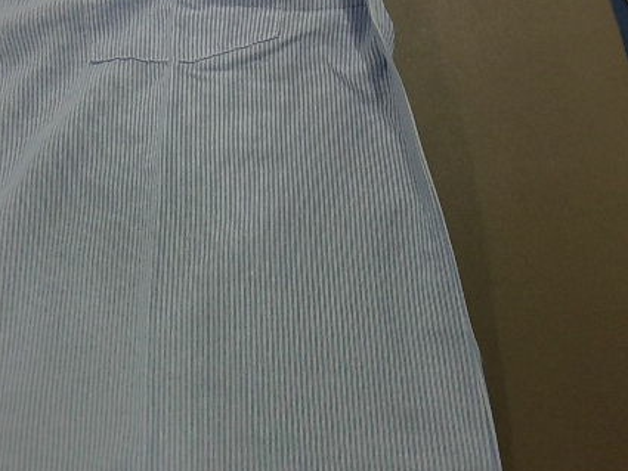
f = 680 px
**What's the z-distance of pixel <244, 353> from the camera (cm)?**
33.2 cm.

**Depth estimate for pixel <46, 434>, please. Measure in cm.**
32.5 cm.

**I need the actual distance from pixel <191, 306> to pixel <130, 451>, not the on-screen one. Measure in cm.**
7.2 cm.

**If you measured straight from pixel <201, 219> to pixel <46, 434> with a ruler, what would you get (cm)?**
12.7 cm.

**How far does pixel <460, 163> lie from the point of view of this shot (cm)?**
35.7 cm.

